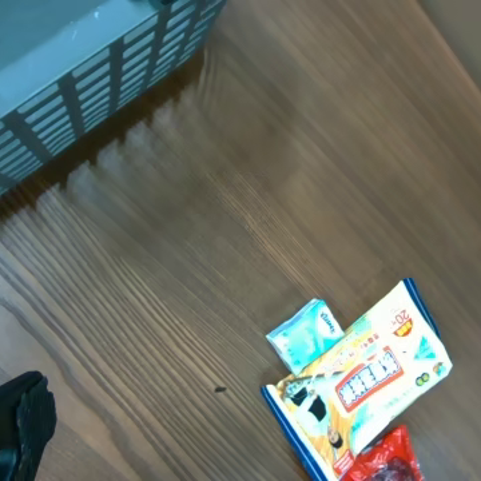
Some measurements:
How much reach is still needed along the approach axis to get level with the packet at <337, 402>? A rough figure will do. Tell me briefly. Looking down the gripper's axis, the fingertips are behind the packet at <337, 402> by 29 cm.
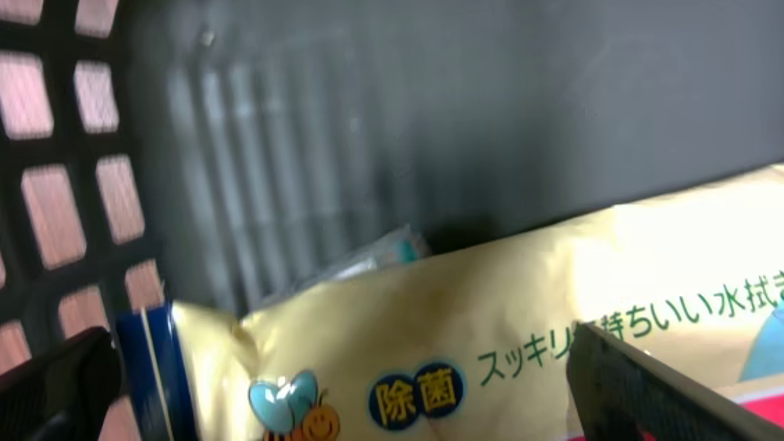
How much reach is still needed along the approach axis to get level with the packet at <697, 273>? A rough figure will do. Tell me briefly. Looking down the gripper's axis, the fingertips are behind the packet at <697, 273> by 3 cm.
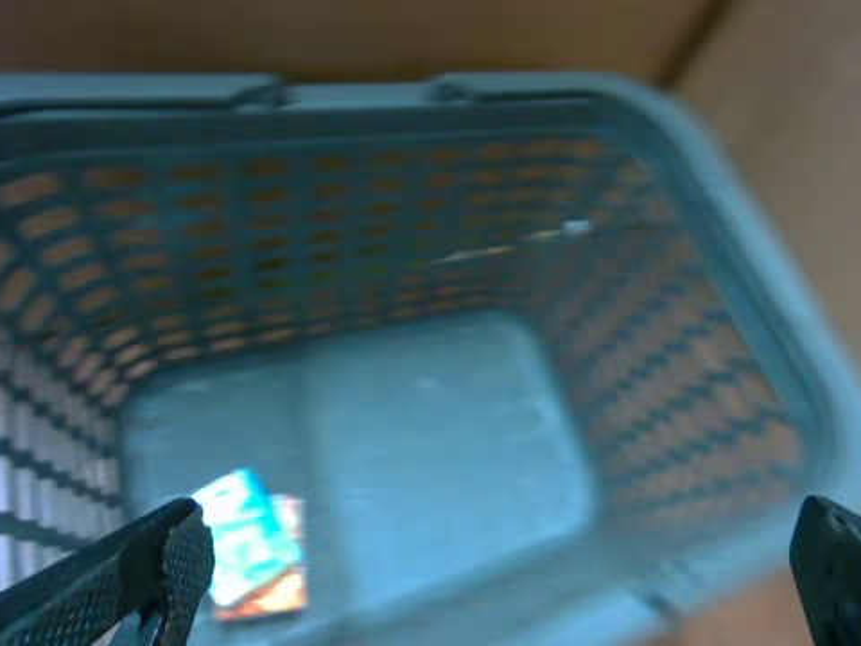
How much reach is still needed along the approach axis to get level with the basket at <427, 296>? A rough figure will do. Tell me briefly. Looking down the gripper's axis, the fingertips are behind the basket at <427, 296> by 39 cm.
